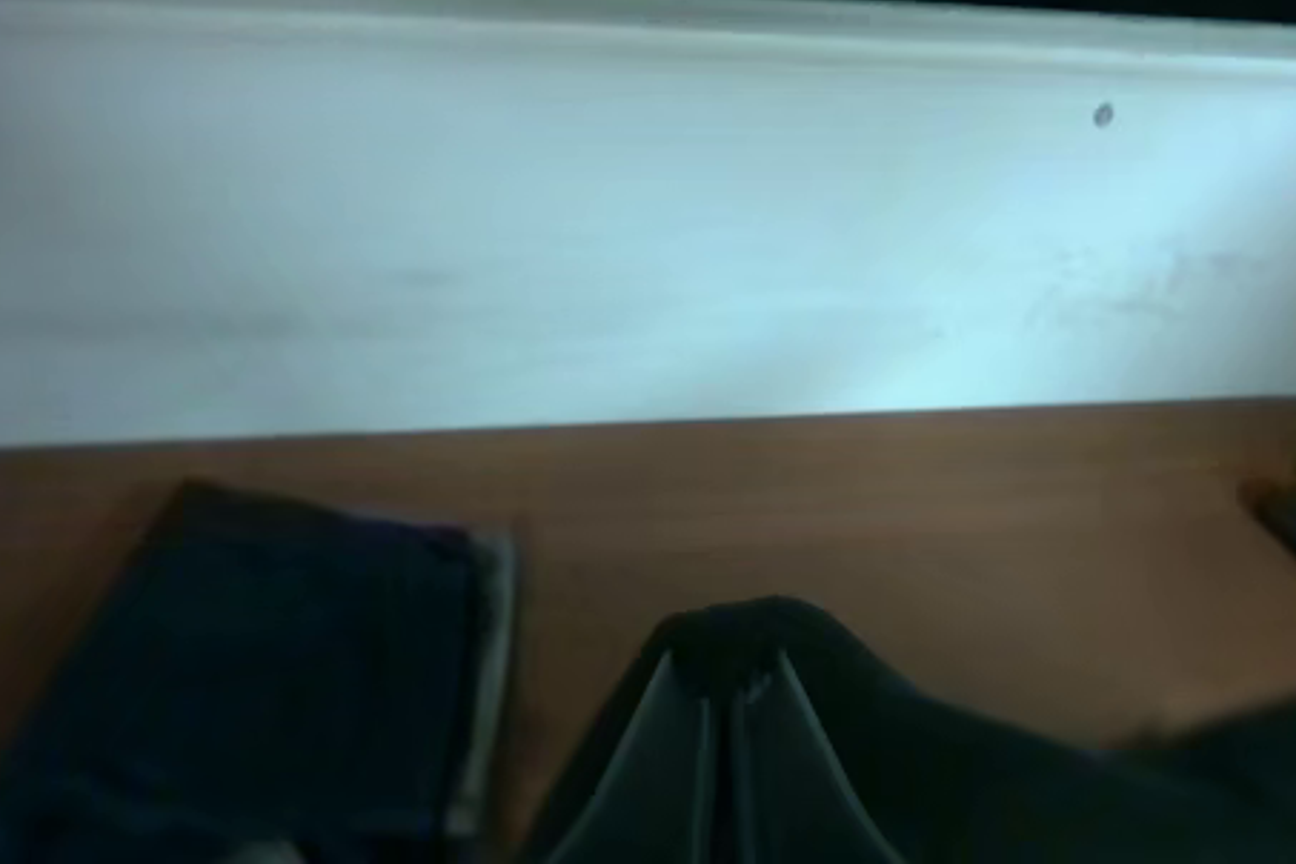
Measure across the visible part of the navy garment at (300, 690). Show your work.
Physical span: about 22.9 cm
Opposite edges: (62, 671), (464, 704)
Span in pixels = sqrt((464 - 62)^2 + (704 - 671)^2) = 403 px
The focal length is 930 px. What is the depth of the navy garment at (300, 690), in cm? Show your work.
Depth = focal length * physical span / span in pixels = 930 * 22.9 / 403 = 52.8 cm
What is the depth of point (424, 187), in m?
0.675
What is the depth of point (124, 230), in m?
0.650
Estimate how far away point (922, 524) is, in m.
0.825
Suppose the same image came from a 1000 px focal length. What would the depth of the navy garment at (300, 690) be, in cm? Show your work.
Depth = focal length * physical span / span in pixels = 1000 * 22.9 / 403 = 56.8 cm
